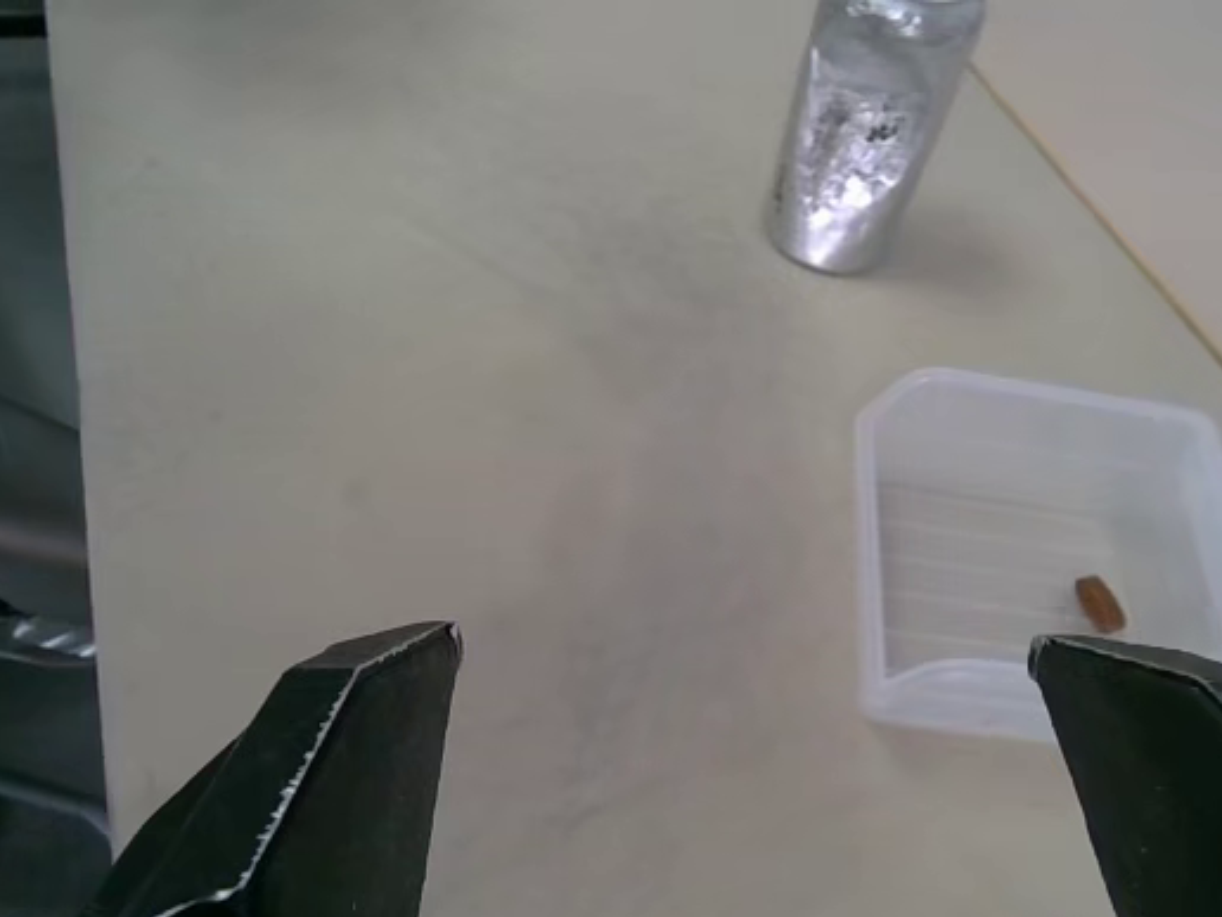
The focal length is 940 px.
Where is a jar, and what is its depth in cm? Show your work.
Position in the image: (870, 131)
Endpoints: (792, 107), (934, 145)
Apparent size = √((934 − 792)² + (145 − 107)²) = 147 px
Physical size ≈ 5.0 cm
Distance = focal length × physical size ÷ apparent size = 940 × 5.0 ÷ 147 = 32.0 cm
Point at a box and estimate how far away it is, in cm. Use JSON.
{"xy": [1064, 560], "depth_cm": 29.3}
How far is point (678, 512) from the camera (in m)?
0.281
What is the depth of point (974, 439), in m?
0.287
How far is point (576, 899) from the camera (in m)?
0.216
